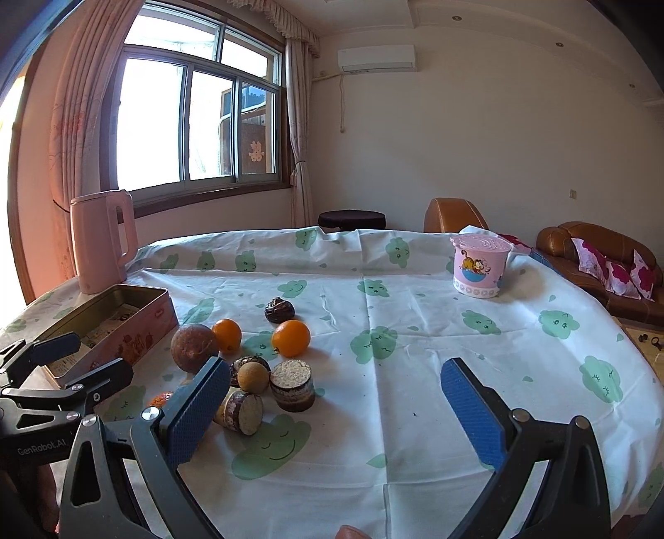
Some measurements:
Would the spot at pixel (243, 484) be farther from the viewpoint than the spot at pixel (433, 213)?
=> no
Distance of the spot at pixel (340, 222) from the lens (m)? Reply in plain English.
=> The spot at pixel (340, 222) sits about 2.07 m away.
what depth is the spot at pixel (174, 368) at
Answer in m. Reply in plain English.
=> The spot at pixel (174, 368) sits about 0.21 m away.
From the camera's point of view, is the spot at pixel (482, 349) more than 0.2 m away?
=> yes
